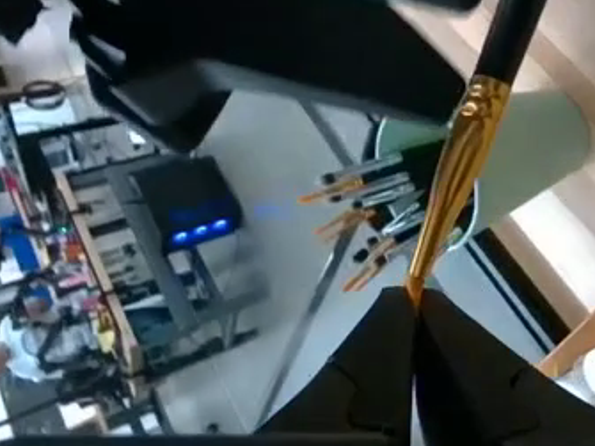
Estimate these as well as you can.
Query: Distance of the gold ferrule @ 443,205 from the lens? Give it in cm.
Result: That's 10.2 centimeters.
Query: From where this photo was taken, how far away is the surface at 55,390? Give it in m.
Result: Approximately 3.530 meters.
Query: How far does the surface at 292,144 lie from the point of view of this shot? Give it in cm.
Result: Depth: 267.0 centimeters.
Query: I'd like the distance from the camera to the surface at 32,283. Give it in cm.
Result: 360.8 centimeters from the camera.
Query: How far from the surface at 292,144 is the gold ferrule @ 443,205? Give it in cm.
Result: Roughly 259.3 centimeters in a straight line.
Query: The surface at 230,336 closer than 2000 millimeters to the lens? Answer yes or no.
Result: No.
